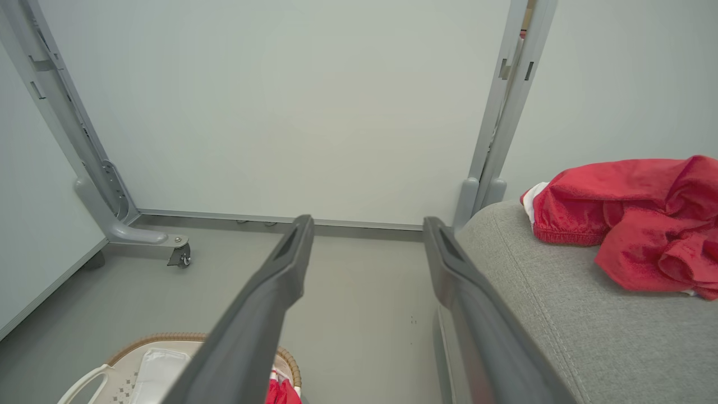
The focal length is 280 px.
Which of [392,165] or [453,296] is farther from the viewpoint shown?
[392,165]

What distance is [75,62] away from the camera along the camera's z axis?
592 millimetres

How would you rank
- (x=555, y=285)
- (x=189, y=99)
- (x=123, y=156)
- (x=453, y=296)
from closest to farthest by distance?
1. (x=453, y=296)
2. (x=555, y=285)
3. (x=189, y=99)
4. (x=123, y=156)

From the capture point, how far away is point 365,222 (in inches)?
30.90

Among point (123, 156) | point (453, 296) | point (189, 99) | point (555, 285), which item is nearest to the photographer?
point (453, 296)

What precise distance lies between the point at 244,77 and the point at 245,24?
101 millimetres

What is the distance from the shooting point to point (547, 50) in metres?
0.529

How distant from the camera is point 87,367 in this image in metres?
0.517

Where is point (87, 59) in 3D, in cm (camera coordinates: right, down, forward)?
(-61.1, -31.7, 58.9)

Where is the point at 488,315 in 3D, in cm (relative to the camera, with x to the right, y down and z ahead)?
(3.3, 2.9, 6.8)

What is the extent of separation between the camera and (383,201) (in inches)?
29.16

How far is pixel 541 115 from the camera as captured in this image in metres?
0.595

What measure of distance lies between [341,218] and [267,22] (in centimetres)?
49.0

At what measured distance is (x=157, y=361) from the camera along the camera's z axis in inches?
16.62

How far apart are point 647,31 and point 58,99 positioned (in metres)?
1.248

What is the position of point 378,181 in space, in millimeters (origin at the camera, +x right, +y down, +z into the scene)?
(52, -48, 711)

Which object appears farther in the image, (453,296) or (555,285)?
(555,285)

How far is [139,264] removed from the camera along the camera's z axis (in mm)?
745

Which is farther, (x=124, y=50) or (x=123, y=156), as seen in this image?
(x=123, y=156)

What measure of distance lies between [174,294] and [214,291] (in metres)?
0.098

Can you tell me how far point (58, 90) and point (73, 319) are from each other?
53.1 centimetres

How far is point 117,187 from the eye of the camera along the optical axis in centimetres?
76.0

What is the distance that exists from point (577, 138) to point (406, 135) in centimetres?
38.8
